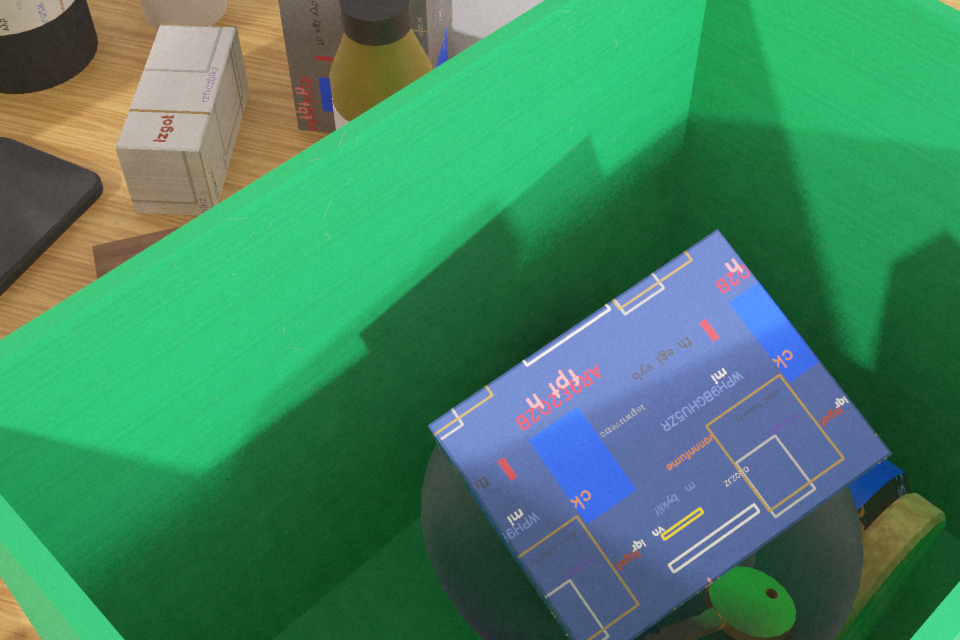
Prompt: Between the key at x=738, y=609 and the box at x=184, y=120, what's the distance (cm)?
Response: approx. 37.2 centimetres

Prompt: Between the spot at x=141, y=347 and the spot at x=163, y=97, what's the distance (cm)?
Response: approx. 32.0 centimetres

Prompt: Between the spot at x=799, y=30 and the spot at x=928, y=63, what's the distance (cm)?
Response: approx. 4.8 centimetres

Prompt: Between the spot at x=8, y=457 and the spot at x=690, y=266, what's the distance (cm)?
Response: approx. 18.9 centimetres

